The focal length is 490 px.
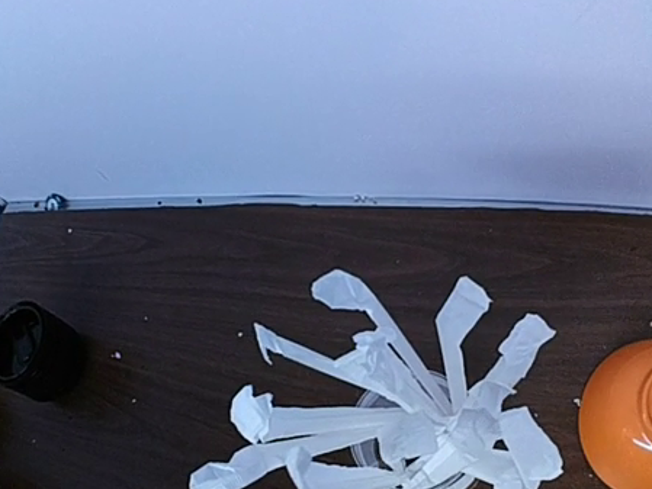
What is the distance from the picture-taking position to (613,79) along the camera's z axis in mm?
279

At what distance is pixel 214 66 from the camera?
0.363m

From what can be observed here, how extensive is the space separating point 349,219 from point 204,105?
6.54 inches

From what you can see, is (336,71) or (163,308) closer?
(336,71)

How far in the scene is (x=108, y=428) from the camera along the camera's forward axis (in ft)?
1.351

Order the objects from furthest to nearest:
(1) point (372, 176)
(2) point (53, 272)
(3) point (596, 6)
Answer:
(2) point (53, 272), (1) point (372, 176), (3) point (596, 6)

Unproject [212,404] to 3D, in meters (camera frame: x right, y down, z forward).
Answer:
(-0.096, 0.135, 0.395)

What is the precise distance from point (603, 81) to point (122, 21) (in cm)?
35.2

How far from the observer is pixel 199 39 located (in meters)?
0.340

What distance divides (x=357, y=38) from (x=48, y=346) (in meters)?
0.376

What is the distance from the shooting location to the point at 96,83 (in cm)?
40.6

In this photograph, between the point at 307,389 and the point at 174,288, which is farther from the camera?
the point at 174,288

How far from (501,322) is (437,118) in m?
0.163

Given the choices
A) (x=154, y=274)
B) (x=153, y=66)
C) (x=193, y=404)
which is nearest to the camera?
(x=153, y=66)

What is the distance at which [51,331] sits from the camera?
41.3cm

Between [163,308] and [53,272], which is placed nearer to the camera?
[163,308]

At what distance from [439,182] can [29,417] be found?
48.6cm

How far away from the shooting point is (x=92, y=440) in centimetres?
41.0

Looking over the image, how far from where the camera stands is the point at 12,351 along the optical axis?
1.402ft

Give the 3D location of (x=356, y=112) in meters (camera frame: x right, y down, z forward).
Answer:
(0.024, -0.104, 0.378)

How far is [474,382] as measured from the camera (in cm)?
34.4

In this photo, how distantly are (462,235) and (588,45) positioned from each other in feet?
0.630

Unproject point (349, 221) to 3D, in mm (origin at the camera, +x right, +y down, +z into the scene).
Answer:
(21, -21, 449)
